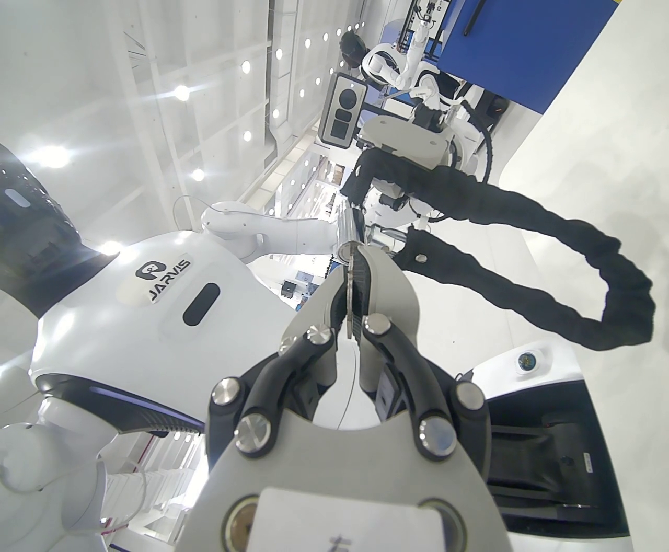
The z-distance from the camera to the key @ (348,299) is 11.2 cm.
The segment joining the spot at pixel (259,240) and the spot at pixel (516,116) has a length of 237.9 cm.
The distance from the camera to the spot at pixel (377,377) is 8.7 cm.
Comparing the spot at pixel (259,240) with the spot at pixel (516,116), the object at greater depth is the spot at pixel (516,116).
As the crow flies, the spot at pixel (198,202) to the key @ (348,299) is 463.3 cm.
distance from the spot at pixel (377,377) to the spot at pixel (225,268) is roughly 38.2 cm
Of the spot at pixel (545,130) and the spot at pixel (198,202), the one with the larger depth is the spot at pixel (198,202).
